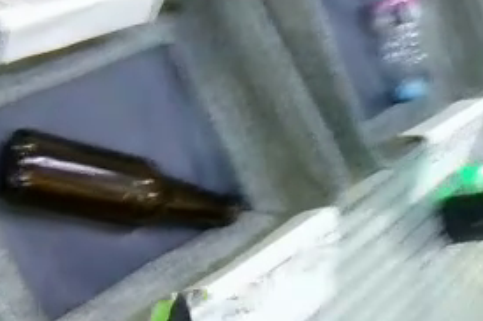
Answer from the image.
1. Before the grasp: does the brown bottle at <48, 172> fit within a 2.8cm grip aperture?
No
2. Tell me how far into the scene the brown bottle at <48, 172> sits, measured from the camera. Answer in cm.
42.9cm
